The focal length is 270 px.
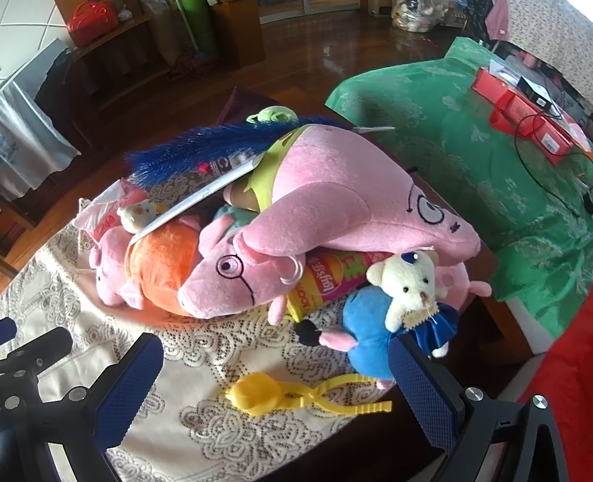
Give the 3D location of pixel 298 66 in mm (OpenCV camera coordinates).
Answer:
(32, -1153, 1538)

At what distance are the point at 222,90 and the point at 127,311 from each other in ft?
4.79

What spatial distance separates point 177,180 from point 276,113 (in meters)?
0.22

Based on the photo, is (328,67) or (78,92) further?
(328,67)

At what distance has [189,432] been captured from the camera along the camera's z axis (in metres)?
0.27

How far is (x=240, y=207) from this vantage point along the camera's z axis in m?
0.30

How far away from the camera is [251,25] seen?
1.26m

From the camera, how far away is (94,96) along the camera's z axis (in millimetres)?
1349

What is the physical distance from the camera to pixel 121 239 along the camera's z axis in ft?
1.04

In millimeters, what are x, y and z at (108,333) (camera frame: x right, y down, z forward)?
(-291, 142, 333)

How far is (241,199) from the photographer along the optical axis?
29.1 centimetres

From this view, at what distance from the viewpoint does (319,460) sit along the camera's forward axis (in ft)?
0.97

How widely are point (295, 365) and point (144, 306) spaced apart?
0.698 feet

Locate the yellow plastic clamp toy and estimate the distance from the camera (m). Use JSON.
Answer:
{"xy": [282, 396], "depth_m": 0.279}

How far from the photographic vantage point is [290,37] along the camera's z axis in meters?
1.79

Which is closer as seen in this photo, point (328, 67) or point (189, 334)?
point (189, 334)

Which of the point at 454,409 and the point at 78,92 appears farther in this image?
the point at 78,92

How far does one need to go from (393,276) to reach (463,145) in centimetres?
54.4
